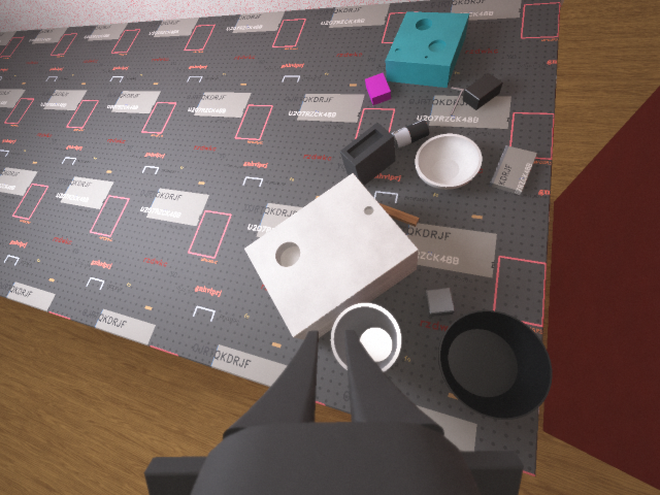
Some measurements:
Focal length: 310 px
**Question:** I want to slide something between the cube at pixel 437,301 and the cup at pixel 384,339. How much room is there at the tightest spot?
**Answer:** Roughly 5 cm

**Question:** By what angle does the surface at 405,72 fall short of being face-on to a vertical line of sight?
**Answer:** Roughly 90°

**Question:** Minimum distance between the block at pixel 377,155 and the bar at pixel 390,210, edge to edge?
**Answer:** Roughly 4 cm

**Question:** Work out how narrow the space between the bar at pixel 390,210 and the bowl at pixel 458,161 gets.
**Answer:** Roughly 5 cm

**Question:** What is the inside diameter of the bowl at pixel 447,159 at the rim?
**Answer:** Roughly 8 cm

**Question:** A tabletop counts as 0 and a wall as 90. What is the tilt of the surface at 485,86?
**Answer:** Roughly 1°

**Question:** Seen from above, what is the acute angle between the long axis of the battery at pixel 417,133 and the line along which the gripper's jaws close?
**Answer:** Roughly 18°

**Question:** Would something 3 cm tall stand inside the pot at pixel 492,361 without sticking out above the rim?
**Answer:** Yes

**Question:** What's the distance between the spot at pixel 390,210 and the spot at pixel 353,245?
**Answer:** Roughly 11 cm

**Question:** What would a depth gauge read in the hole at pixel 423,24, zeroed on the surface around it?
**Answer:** Roughly 1 cm

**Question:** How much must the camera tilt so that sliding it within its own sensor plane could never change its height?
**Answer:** Roughly 24°

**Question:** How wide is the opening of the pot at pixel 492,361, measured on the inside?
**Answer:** Roughly 10 cm

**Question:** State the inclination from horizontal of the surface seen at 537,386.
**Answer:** Roughly 80°

